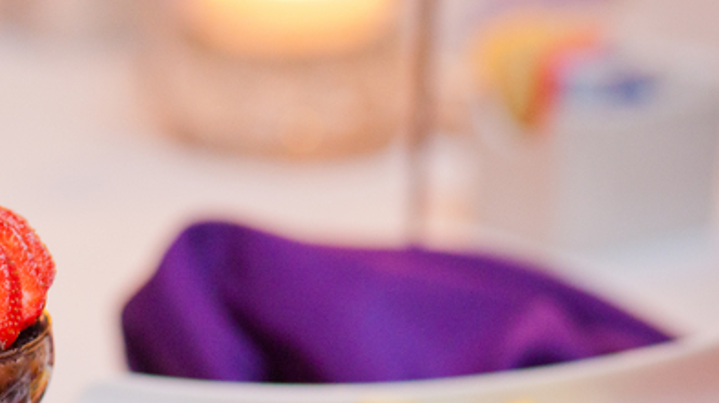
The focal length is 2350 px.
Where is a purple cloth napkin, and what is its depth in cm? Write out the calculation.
Pixel: (358, 314)
Edge pixels: (128, 303), (665, 336)
Span in the image = sqrt((665 - 128)^2 + (336 - 303)^2) = 538 px
Physical span: about 18.6 cm
Depth = focal length * physical span / span in the image = 2350 * 18.6 / 538 = 81.2 cm
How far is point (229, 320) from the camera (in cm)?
80.9
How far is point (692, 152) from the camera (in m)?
1.054
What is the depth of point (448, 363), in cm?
81.1
